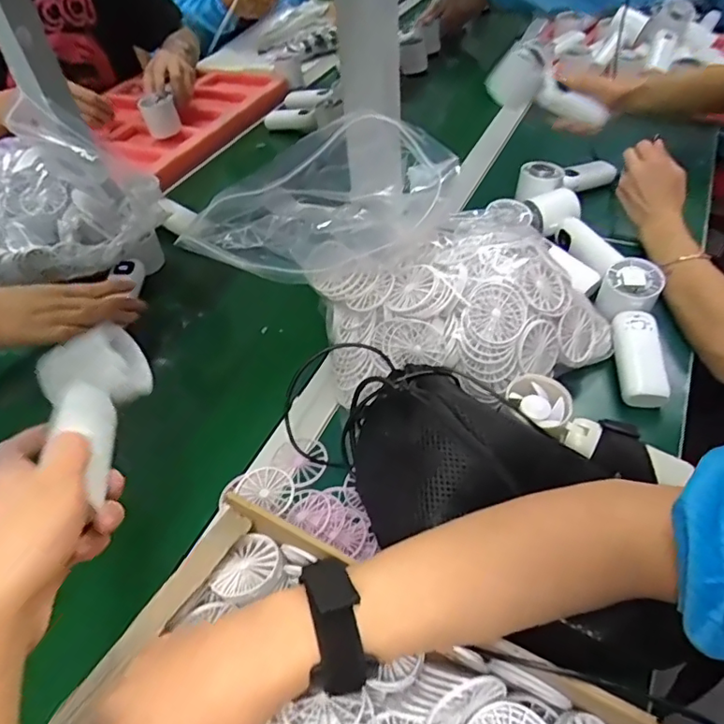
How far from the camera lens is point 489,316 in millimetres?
451

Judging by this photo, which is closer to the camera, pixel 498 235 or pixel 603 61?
pixel 498 235

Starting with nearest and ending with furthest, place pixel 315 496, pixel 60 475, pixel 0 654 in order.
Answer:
1. pixel 0 654
2. pixel 60 475
3. pixel 315 496

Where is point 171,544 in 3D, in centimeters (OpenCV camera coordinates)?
(-21.0, 20.2, 59.9)

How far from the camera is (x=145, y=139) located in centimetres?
89.7

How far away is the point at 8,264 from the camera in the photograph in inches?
24.76

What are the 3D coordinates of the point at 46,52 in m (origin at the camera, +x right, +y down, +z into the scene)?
(-0.356, -0.348, 0.611)

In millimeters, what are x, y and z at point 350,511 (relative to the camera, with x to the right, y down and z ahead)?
(-10, 122, 443)

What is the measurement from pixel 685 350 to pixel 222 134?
0.72m

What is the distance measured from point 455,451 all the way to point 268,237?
1.014ft

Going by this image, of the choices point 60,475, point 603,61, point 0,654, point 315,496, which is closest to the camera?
point 0,654

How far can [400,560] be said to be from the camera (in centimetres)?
30.1

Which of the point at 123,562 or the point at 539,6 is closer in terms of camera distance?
the point at 123,562

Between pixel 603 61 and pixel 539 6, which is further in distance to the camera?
pixel 539 6

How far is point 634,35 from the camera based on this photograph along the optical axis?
0.93 metres

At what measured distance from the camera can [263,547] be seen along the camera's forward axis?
40.2 cm

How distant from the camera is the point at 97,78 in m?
1.03

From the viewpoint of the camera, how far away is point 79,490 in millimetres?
289

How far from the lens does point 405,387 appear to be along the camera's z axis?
424mm

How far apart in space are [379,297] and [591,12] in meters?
0.99

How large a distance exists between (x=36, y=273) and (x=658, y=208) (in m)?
0.74

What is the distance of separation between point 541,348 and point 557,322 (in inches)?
1.15

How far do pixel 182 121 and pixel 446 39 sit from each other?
0.65m
